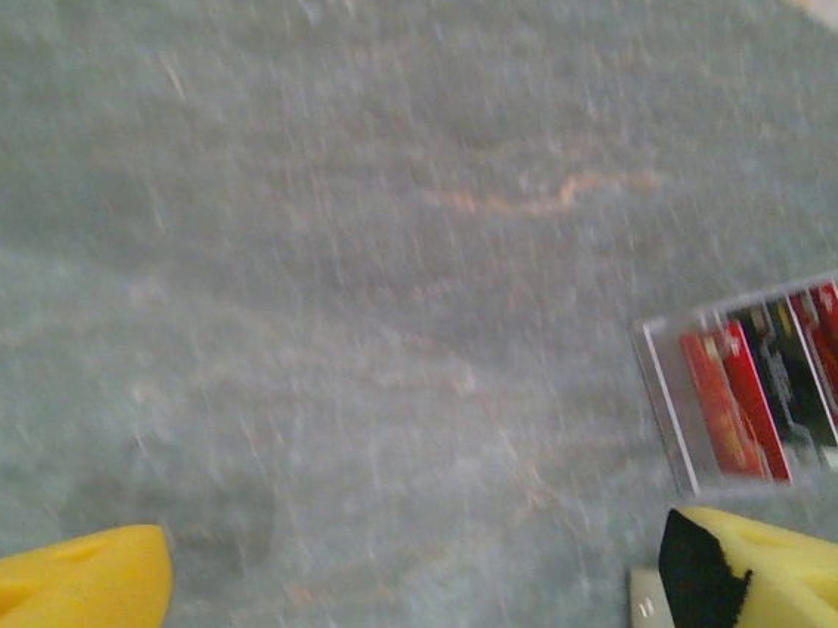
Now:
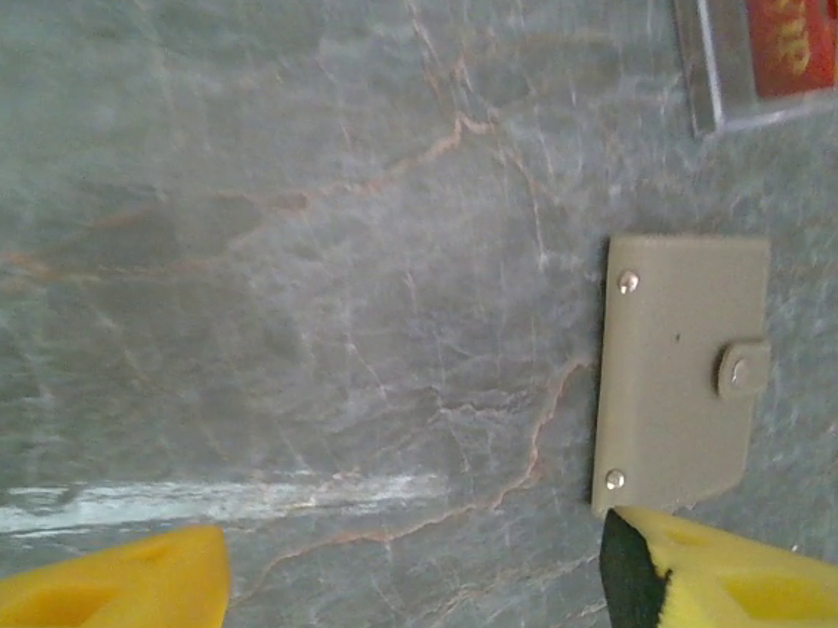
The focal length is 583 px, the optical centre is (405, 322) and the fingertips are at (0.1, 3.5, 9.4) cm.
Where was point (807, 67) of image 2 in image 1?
[746, 463]
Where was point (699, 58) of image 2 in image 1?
[676, 446]
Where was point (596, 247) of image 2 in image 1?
[621, 578]
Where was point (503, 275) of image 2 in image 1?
[560, 598]
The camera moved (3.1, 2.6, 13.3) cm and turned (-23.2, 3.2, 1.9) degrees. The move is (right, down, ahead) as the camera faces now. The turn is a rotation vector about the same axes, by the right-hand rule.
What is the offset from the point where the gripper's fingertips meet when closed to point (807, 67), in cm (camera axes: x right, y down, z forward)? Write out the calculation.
Match in image 1: (746, 463)
Lens distortion: small
With the camera's turn undone = (746, 463) rotated by (23.2, -3.2, -1.9) degrees = (701, 212)
Parallax in y = 212 - 67 = 145 px
Pixels from centre = 212 - 322 = -110 px
Depth = (focal length × move down - pixels from centre × move ahead) / parallax = (583 × 2.6 - (-110) × 13.3) / 145 = (1515.8 - (-1463)) / 145 = 2978.8 / 145 = 20.5 cm
Right of the camera ≈ 14.3 cm
Down from the camera ≈ -9.1 cm
From the fingertips = (right, down, depth) - fingertips = (14.3, -9.1, 20.5) - (0.1, 3.5, 9.4) = (14.2, -12.6, 11.1) cm
Would closing now pinch that exact spot? no
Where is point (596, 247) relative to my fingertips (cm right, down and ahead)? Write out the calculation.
Match in image 1: (621, 578)
Lens distortion: small
With the camera's turn undone = (621, 578) rotated by (23.2, -3.2, -1.9) degrees = (572, 319)
Parallax in y = 319 - 247 = 72 px
Pixels from centre = 319 - 322 = -3 px
Depth = (focal length × move down - pixels from centre × move ahead) / parallax = (583 × 2.6 - (-3) × 13.3) / 72 = (1515.8 - (-39.9)) / 72 = 1555.7 / 72 = 21.6 cm
Right of the camera = (x - centre x) × depth / focal length = (596 - 405) × 21.6 / 583 = 7.1 cm
Down from the camera = (y - centre y) × depth / focal length = (247 - 322) × 21.6 / 583 = -2.8 cm
From the fingertips = (right, down, depth) - fingertips = (7.1, -2.8, 21.6) - (0.1, 3.5, 9.4) = (7.0, -6.3, 12.2) cm
Would closing now pinch that exact spot? no
